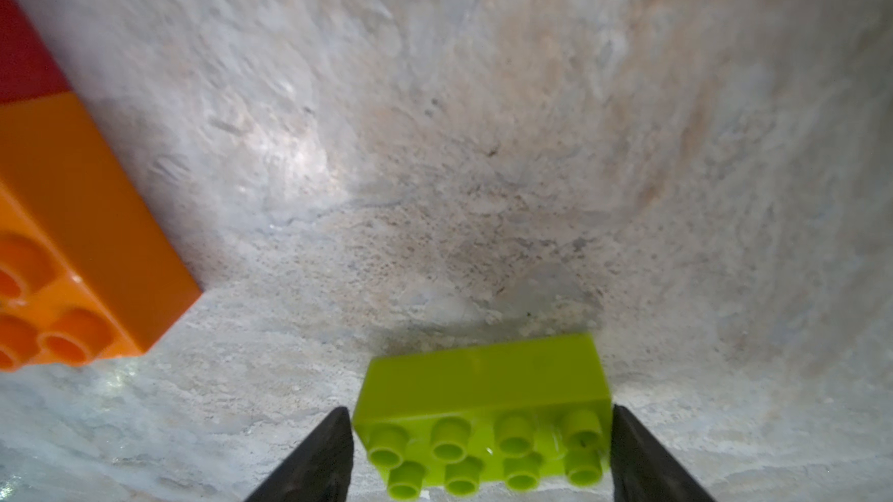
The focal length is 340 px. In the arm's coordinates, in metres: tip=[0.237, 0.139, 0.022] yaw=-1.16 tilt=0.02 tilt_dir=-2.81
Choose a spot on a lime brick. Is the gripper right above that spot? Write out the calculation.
Lime brick: pixel (487, 380)
Where the gripper would land: (476, 421)
Offset right in the image ≈ 0.003 m
Offset up in the image ≈ 0.016 m
Image right, in the arm's axes = (cos(yaw), sin(yaw)) = (cos(-1.16), sin(-1.16)) = (0.399, -0.917)
Image up, in the arm's axes = (-sin(yaw), cos(yaw)) = (0.917, 0.399)
Move = offset right × image right + offset up × image up = 0.003 × (0.399, -0.917) + 0.016 × (0.917, 0.399) = (0.016, 0.004) m
New position = tip + move = (0.237, 0.139) + (0.016, 0.004) = (0.253, 0.143) m
Distance to move = √(0.016² + 0.004²) = 0.016 m
Lined up (within 0.02 m)? 0.016 < 0.02, so yes
